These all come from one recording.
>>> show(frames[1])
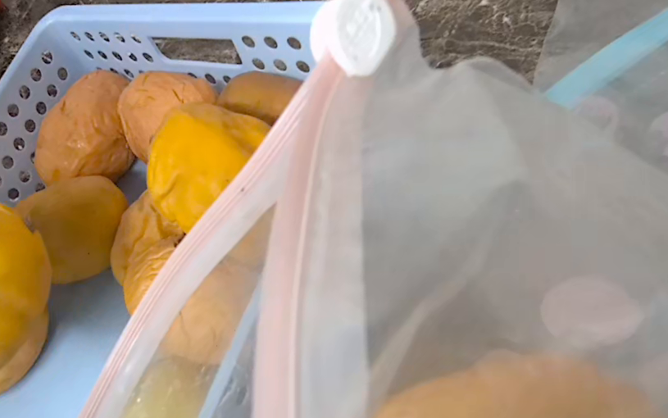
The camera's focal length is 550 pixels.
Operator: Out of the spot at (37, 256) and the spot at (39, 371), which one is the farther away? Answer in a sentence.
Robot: Measured from the camera, the farther of the spot at (37, 256) and the spot at (39, 371) is the spot at (39, 371).
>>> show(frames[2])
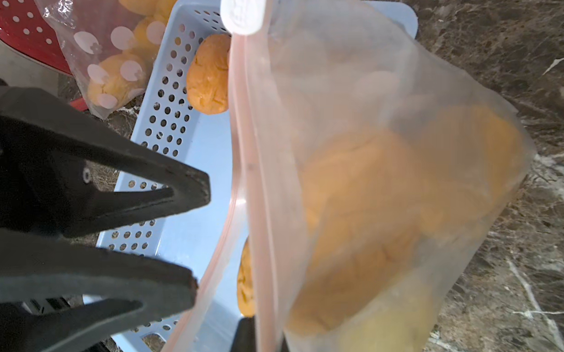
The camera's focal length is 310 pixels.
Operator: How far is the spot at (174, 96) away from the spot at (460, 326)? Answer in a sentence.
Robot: A string stretched from the spot at (174, 96) to the spot at (460, 326) would measure 13.2 inches.
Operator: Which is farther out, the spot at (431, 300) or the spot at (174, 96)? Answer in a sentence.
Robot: Given the spot at (431, 300) and the spot at (174, 96), the farther one from the lens is the spot at (174, 96).
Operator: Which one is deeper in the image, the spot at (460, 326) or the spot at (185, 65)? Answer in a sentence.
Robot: As for the spot at (185, 65) and the spot at (460, 326), the farther away is the spot at (185, 65).
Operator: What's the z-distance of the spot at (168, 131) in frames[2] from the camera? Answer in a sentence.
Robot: The spot at (168, 131) in frames[2] lies at roughly 13.8 inches from the camera.
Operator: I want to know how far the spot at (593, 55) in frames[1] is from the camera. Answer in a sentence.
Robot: The photo places the spot at (593, 55) in frames[1] at a depth of 12.6 inches.
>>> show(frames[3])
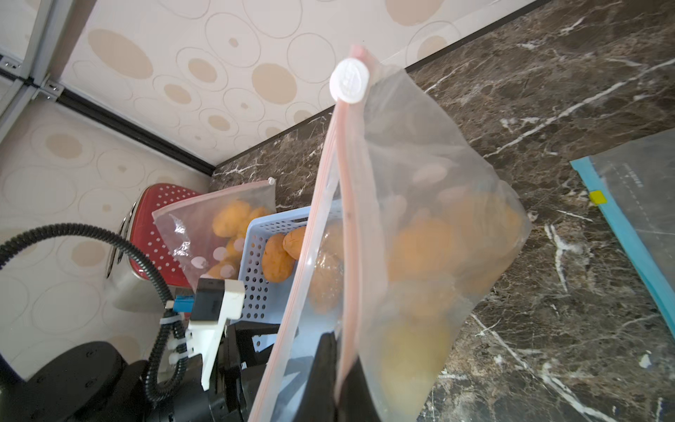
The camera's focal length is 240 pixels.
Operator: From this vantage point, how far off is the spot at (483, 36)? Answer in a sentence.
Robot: Seen from the camera, the spot at (483, 36) lies at a depth of 16.0 inches.
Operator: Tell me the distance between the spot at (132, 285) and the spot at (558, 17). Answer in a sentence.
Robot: The distance from the spot at (132, 285) to the spot at (558, 17) is 32.8 inches.
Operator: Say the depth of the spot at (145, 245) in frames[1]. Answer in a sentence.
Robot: The spot at (145, 245) in frames[1] is at a depth of 11.2 inches.
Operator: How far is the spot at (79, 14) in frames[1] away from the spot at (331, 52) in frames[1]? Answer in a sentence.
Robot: Taking depth into account, the spot at (79, 14) in frames[1] and the spot at (331, 52) in frames[1] are 11.8 inches apart.
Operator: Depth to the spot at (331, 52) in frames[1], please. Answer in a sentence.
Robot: Measured from the camera, the spot at (331, 52) in frames[1] is 5.0 inches away.
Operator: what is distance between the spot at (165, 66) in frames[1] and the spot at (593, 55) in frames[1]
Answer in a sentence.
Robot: A straight line from the spot at (165, 66) in frames[1] to the spot at (593, 55) in frames[1] would be 9.7 inches long.
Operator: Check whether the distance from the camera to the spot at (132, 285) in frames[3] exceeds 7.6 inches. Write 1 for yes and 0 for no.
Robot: 1
